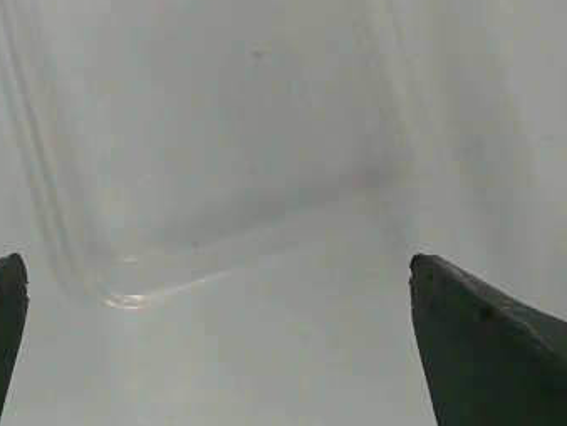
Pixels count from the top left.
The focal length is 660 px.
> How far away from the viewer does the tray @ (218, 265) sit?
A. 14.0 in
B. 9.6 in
A.
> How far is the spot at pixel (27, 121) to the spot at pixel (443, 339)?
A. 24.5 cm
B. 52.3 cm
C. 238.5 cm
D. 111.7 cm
A.
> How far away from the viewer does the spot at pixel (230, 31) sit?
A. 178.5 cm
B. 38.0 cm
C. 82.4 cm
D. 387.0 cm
B.
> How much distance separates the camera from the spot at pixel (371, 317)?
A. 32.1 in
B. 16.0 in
B.
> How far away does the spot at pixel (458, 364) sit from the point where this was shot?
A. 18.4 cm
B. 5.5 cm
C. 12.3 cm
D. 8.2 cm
C.
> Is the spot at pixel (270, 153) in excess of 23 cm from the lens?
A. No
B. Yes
B.
